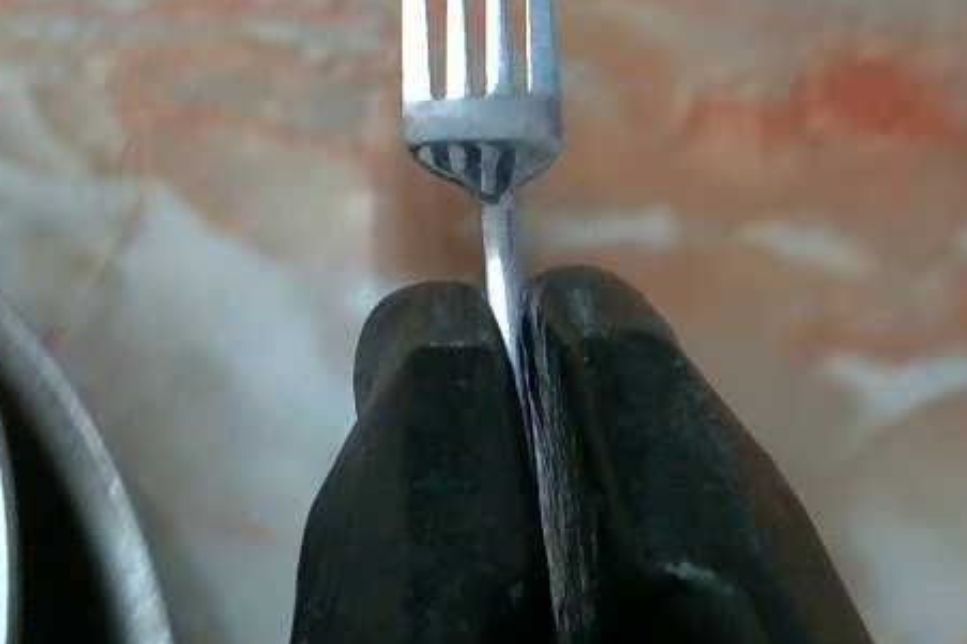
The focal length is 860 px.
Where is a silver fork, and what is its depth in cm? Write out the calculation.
Pixel: (486, 140)
Opposite edges: (403, 128), (561, 128)
Size in pixels = 561 - 403 = 158 px
True size: about 2.4 cm
Distance from the camera = focal length * true size / size in pixels = 860 * 2.4 / 158 = 13.1 cm
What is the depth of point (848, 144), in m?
0.165
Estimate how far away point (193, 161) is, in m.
0.161
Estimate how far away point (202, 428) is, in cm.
13.1
